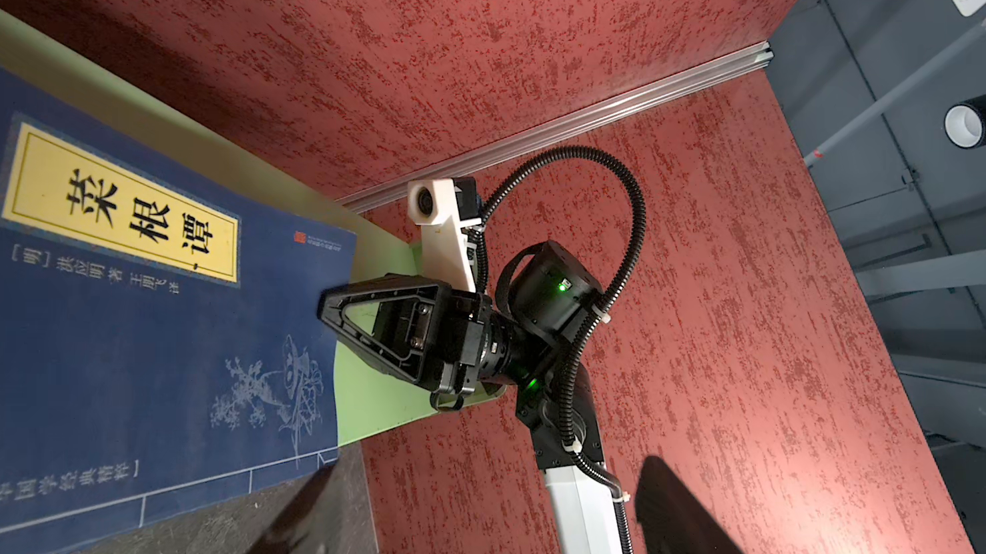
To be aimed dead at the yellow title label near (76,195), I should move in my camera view up.
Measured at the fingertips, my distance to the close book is 14.9 centimetres.
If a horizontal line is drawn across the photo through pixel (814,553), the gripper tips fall above it.
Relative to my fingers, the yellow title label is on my left.
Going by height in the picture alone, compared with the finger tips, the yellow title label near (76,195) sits higher.
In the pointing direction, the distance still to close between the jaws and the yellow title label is 8.5 centimetres.
